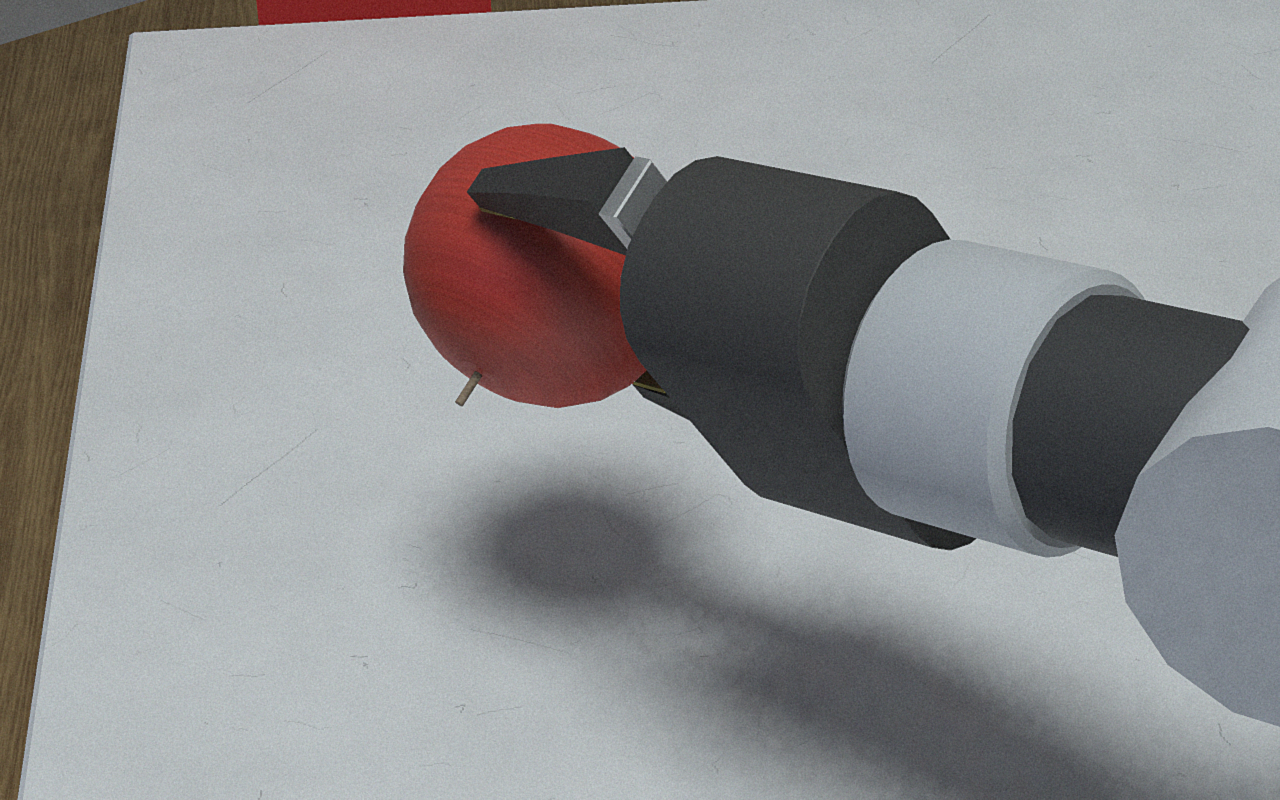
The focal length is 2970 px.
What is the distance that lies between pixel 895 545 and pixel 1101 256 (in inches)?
7.49

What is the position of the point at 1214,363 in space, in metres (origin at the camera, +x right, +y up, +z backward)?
(0.126, 0.008, -0.649)

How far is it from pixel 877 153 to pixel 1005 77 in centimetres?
8.0

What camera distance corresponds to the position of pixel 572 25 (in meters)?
1.223

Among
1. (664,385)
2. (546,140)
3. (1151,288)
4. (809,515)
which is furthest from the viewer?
(1151,288)

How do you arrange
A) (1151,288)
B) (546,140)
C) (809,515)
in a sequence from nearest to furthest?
1. (546,140)
2. (809,515)
3. (1151,288)

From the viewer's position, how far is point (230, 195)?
1113mm

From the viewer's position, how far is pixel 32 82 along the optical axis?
3117 millimetres

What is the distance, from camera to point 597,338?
0.790 m

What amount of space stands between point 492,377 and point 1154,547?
233mm

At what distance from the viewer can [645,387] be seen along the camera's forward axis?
2.741ft

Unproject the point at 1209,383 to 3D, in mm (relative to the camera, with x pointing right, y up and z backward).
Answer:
(124, 4, -644)

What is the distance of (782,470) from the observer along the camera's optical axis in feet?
2.466

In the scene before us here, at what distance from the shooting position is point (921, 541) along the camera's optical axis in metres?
0.744

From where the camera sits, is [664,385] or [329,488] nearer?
[664,385]

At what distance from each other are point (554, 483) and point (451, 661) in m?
0.094

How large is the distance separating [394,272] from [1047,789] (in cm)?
34.8

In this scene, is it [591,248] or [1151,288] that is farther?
[1151,288]

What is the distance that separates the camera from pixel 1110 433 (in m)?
0.657

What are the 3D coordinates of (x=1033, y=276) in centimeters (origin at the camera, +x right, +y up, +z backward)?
(9.1, 2.9, -68.8)

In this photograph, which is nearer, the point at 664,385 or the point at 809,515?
the point at 664,385

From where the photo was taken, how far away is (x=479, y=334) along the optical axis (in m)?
0.792

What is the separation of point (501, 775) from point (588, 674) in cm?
5.0
